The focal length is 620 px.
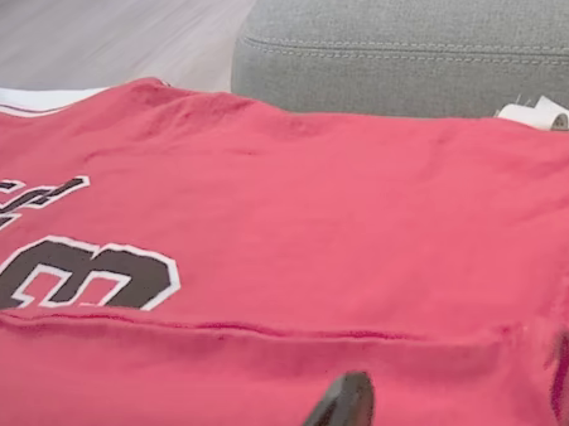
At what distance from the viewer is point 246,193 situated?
0.27 metres

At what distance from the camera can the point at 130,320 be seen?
20.7 centimetres

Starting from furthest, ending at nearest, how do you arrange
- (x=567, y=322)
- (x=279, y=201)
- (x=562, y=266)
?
1. (x=279, y=201)
2. (x=562, y=266)
3. (x=567, y=322)

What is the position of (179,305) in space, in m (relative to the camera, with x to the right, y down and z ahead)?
(-0.032, 0.030, 0.214)

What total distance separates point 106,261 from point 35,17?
1.80 m

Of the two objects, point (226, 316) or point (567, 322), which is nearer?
point (567, 322)

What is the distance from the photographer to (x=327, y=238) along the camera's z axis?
0.745 ft

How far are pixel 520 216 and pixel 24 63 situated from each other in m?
1.61

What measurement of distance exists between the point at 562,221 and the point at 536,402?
0.09 metres

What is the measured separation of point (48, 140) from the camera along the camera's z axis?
0.36 m

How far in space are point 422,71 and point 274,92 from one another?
0.12 m

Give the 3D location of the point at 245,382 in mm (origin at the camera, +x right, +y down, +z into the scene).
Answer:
(-11, 46, 177)

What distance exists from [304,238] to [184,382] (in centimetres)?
7.0

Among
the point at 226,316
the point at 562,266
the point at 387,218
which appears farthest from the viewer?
the point at 387,218

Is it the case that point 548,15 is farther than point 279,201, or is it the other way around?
point 548,15

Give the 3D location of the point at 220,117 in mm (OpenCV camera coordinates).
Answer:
(-28, -43, 333)

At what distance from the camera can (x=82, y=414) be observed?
175 mm

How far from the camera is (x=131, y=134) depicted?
13.34 inches

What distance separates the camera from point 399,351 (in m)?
0.16

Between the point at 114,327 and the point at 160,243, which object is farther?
the point at 160,243

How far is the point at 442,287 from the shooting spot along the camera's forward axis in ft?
0.61

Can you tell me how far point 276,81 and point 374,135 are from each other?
0.23m

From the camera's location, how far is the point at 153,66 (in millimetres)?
1436
